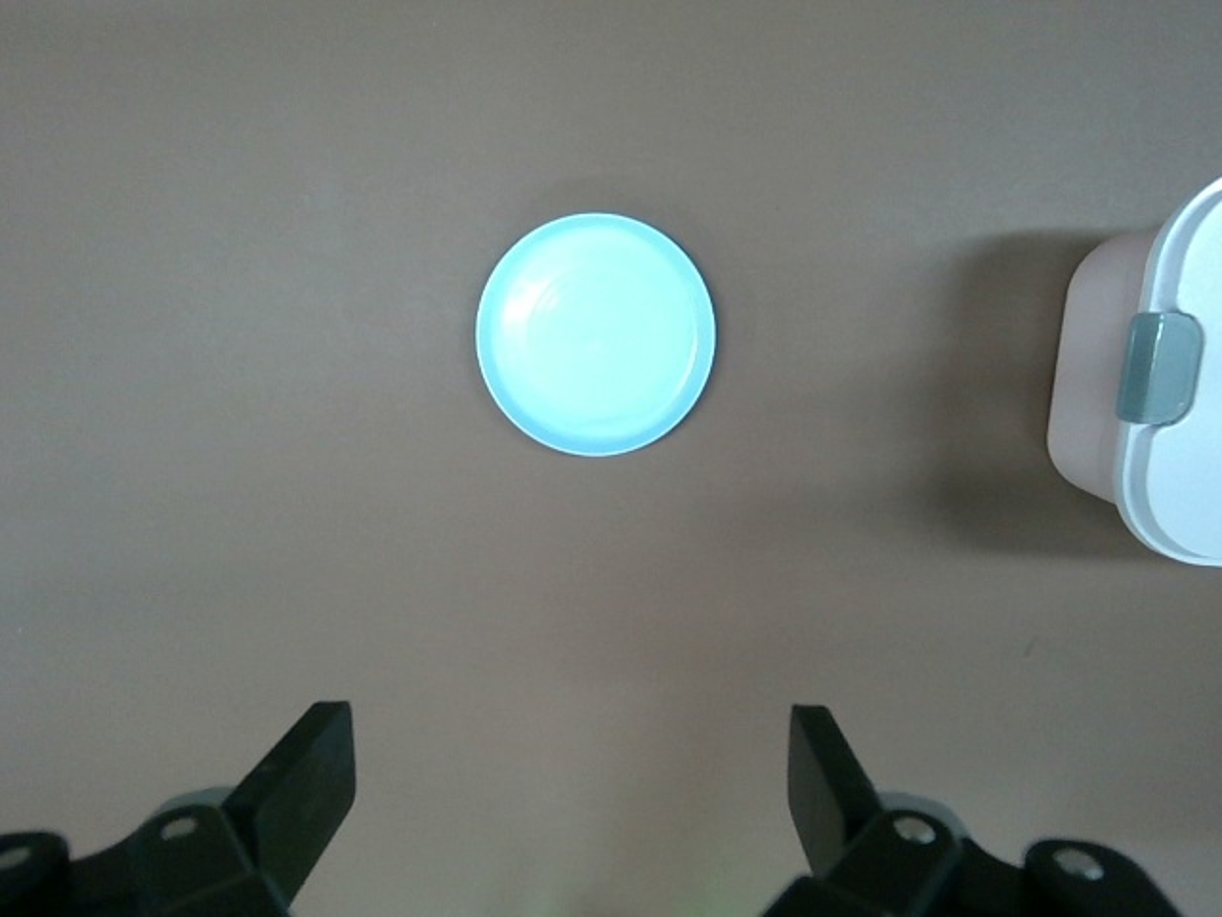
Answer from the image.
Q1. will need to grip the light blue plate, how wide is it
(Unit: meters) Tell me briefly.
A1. roughly 0.185 meters

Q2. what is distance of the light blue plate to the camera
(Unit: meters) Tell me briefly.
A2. Depth: 0.584 meters.

